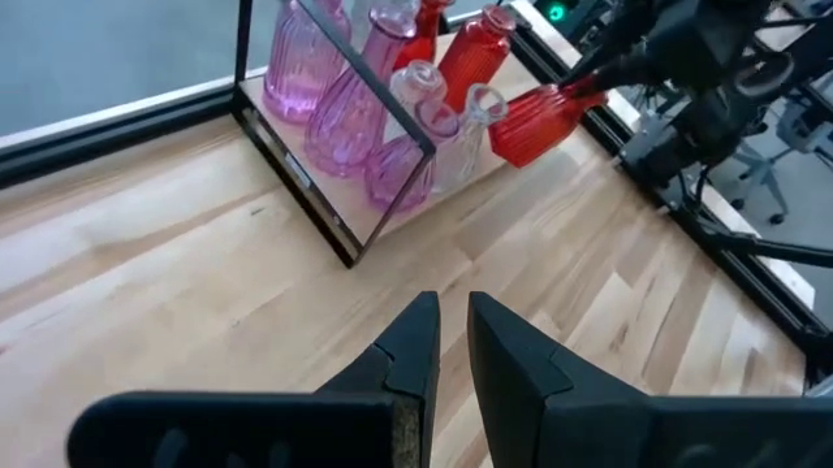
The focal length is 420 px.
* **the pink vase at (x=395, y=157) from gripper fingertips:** 0.242 m
